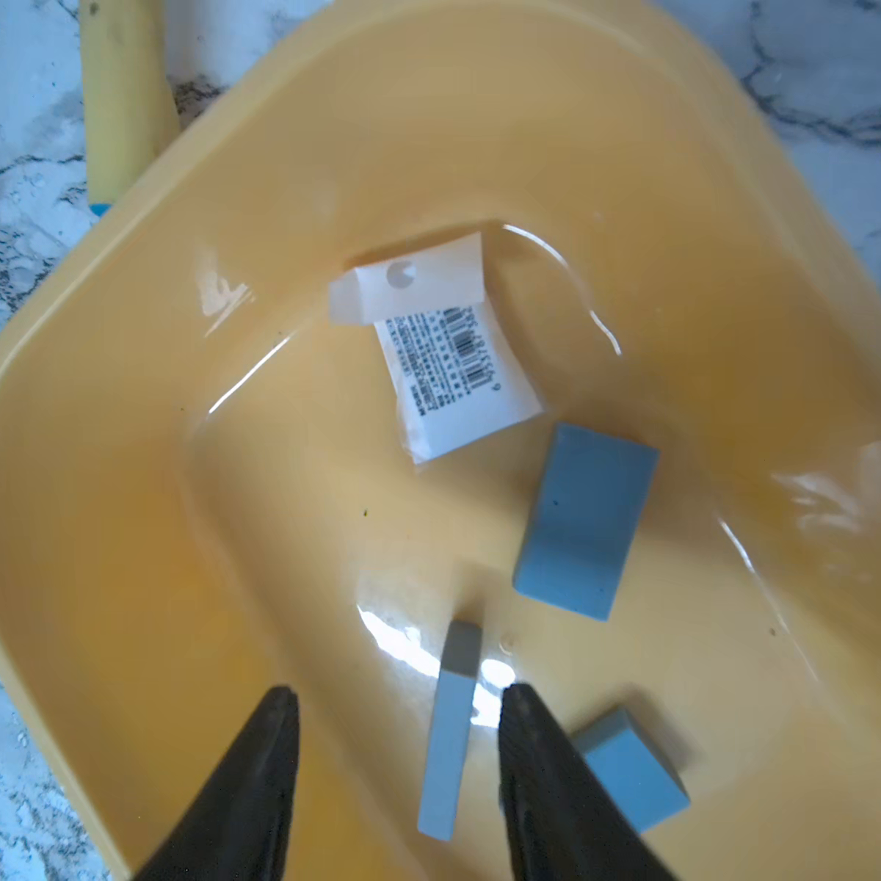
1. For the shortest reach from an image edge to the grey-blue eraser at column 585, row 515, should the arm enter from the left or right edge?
right
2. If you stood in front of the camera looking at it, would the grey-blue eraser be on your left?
yes
